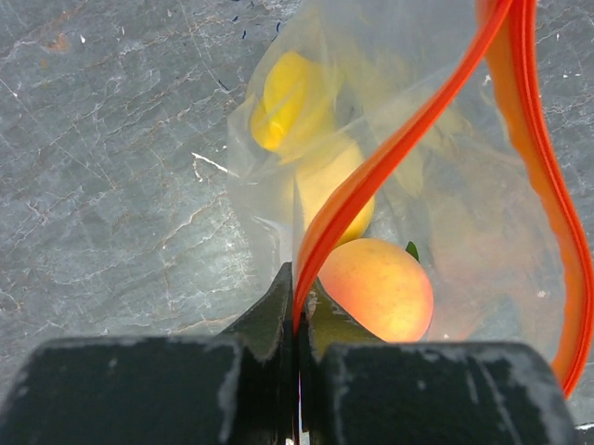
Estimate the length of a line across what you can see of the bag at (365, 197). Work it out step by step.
Real size: about 29.9 cm
Endpoints: (230, 197), (569, 197)
Size in the image = 569 - 230 = 339 px
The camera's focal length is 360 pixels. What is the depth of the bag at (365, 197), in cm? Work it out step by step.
Distance from the camera = focal length * real size / size in the image = 360 * 29.9 / 339 = 31.8 cm
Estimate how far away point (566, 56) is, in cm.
29.6
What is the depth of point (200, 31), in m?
0.286
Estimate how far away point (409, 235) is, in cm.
32.2
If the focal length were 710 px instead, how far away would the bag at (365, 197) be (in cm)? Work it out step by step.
Distance from the camera = focal length * real size / size in the image = 710 * 29.9 / 339 = 62.6 cm
